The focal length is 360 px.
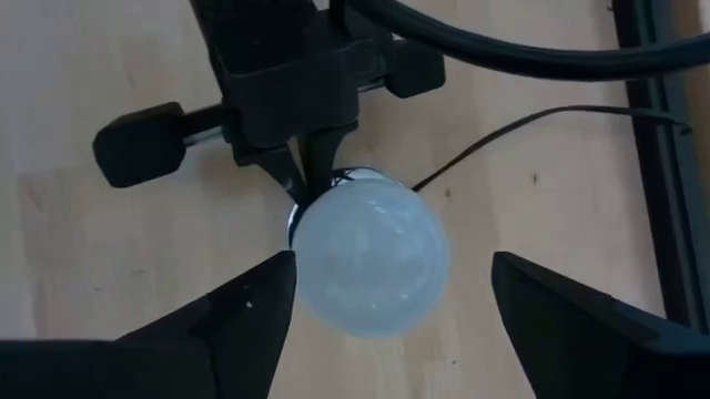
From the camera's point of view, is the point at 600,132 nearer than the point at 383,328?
No

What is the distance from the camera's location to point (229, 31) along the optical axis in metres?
0.137

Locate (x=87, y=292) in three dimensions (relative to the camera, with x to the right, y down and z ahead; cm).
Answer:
(-19.5, 6.5, 25.4)

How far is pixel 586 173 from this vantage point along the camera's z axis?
278 mm

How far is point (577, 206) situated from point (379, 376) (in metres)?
0.198

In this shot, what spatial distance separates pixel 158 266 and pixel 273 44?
7.78 inches

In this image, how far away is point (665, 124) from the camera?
26.9cm

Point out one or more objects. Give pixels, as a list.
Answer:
- bulb (372, 261)

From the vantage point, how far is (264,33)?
0.450 ft

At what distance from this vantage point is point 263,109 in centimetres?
13.8

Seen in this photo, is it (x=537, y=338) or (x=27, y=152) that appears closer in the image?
(x=537, y=338)

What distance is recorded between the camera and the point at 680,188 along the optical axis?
268 millimetres

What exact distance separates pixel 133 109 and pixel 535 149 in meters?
0.302

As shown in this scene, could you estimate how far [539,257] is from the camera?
27.4 centimetres

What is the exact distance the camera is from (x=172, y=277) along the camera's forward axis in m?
0.258

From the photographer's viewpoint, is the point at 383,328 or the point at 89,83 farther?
the point at 89,83

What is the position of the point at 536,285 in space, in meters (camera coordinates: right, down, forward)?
(0.041, 0.019, 0.083)

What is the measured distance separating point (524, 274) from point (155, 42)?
292mm
